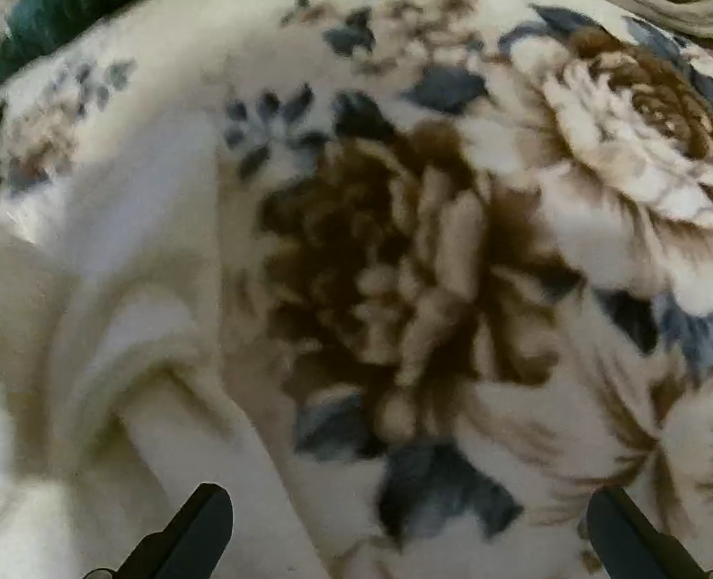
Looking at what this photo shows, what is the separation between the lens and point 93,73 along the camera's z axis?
0.364 metres

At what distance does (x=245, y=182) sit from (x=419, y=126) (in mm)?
110

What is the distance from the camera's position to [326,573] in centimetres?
16.7

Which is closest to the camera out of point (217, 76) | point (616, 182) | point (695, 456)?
point (695, 456)

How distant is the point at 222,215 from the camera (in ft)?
0.840

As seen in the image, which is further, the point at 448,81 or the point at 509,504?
the point at 448,81

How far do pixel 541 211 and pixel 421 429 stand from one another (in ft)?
0.415

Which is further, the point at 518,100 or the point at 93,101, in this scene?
the point at 93,101

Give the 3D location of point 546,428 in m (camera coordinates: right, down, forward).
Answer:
(0.083, 0.060, 0.171)

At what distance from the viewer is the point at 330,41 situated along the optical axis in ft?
0.948

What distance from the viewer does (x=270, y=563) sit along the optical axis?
6.58 inches

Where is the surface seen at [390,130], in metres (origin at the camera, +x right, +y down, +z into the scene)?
(0.018, -0.096, 0.248)

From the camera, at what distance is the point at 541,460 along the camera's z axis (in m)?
0.166

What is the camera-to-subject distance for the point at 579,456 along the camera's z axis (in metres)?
0.162

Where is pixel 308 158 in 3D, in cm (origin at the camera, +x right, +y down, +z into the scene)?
(-3.0, -8.0, 25.5)

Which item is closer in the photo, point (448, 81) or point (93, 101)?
point (448, 81)

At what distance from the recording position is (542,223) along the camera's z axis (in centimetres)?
20.7

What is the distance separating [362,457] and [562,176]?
7.13 inches

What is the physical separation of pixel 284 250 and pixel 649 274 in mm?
193

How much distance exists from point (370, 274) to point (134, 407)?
139 millimetres

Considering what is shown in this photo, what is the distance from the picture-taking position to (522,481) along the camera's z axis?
0.165m

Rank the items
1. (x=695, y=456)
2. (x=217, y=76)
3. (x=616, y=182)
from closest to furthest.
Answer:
(x=695, y=456) < (x=616, y=182) < (x=217, y=76)

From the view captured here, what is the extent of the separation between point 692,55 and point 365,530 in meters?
0.400
